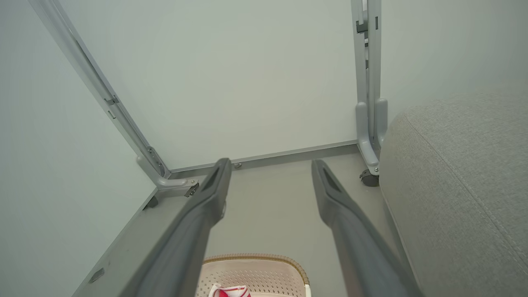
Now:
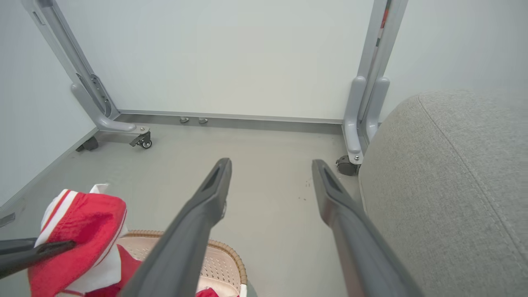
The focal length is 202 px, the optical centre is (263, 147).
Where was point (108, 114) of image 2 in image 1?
[163, 175]
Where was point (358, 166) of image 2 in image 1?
[378, 176]
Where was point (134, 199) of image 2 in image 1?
hidden
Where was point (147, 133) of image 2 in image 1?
[197, 184]
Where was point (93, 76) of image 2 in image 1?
[149, 148]
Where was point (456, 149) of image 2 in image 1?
[432, 146]
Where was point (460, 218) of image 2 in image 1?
[442, 192]
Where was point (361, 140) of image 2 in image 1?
[377, 154]
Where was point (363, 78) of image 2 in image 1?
[363, 103]
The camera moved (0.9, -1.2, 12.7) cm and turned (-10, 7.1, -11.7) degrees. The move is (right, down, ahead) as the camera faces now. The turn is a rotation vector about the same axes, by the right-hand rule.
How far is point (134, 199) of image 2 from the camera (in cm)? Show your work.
Same point in image 1: hidden, so can't triangulate
Estimated depth ≈ 60.9 cm
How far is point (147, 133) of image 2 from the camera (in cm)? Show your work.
Same point in image 1: (197, 184)
Lens distortion: small
With the camera's turn undone = (197, 184) rotated by (10, -7.1, 11.7) degrees = (166, 132)
Disparity in x = 166 - 147 = 19 px
Pixels from centre = 166 - 263 = -97 px
Depth = (focal length · move right - pixels from centre · move ahead) / disparity = (202 · 0.9 - (-97) · 12.7) / 19 = (181.8 - (-1231.9)) / 19 = 1413.7 / 19 = 74.4 cm
